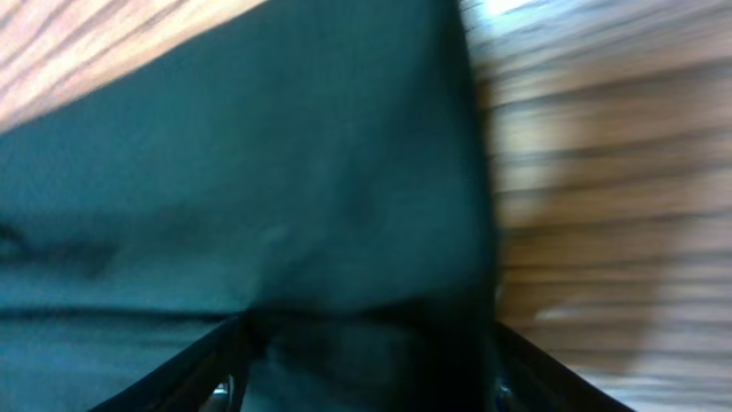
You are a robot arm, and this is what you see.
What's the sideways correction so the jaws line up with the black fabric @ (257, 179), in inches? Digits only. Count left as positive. 1.1
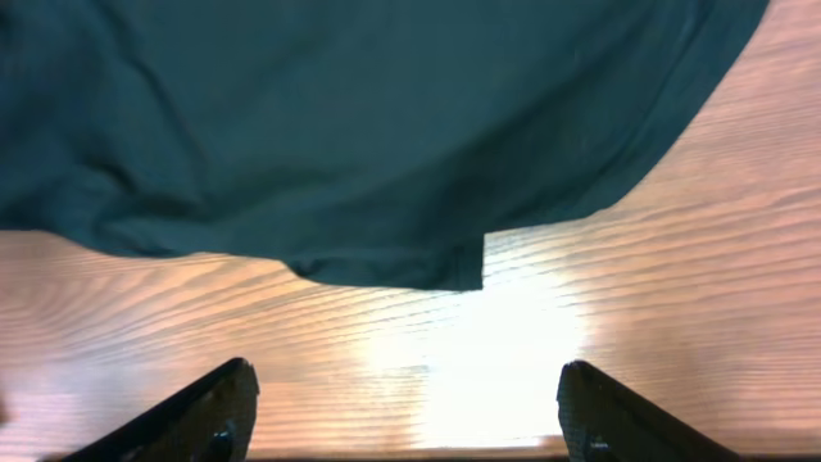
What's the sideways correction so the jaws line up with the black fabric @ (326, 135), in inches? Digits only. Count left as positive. 2.4
